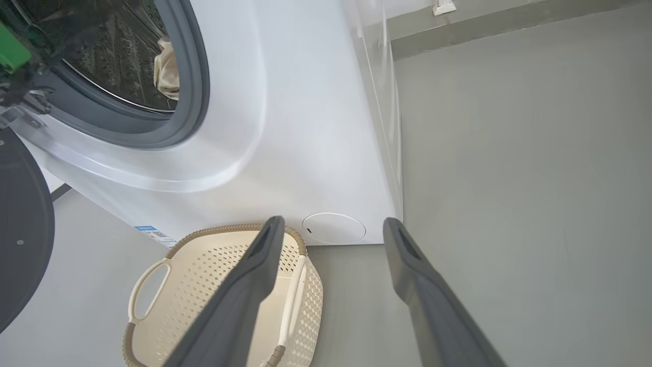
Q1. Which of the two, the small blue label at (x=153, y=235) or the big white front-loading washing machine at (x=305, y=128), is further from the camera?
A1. the small blue label

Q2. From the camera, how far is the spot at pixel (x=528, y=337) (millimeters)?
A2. around 297 mm

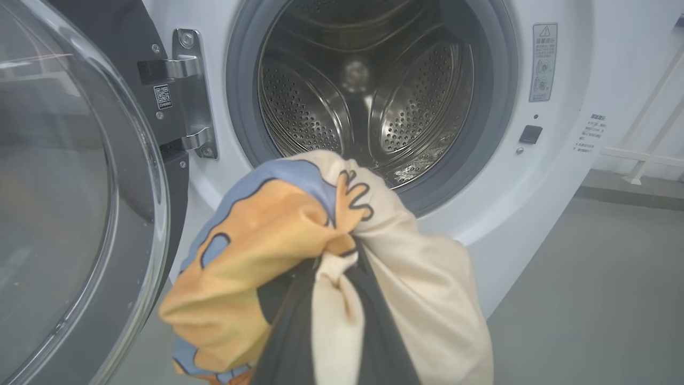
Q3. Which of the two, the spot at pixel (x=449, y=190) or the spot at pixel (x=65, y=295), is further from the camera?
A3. the spot at pixel (x=449, y=190)

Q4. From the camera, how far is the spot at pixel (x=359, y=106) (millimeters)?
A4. around 607 mm

